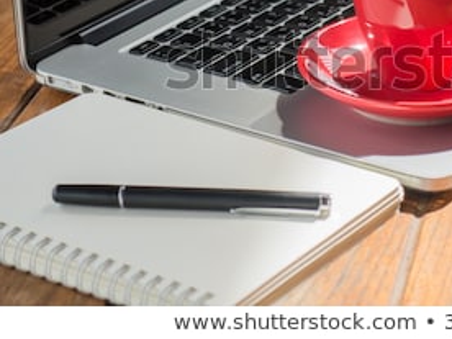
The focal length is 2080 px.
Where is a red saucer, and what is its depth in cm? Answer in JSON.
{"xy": [364, 90], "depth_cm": 109.0}
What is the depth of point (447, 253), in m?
0.99
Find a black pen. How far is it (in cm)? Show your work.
Position in the image: (198, 200)
Edge pixels: (51, 194), (329, 203)
Size in pixels = √((329 - 51)² + (203 - 194)²) = 278 px
Physical size ≈ 13.3 cm
Depth = focal length · physical size / size in pixels = 2080 · 13.3 / 278 = 99.5 cm
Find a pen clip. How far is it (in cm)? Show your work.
Position in the image: (284, 212)
Edge pixels: (230, 210), (328, 213)
Size in pixels = √((328 - 230)² + (213 - 210)²) = 98 px
Physical size ≈ 4.7 cm
Depth = focal length · physical size / size in pixels = 2080 · 4.7 / 98 = 99.8 cm
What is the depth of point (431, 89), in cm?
109.0
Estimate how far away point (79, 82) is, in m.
1.12
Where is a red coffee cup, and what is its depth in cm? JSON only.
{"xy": [426, 10], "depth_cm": 106.2}
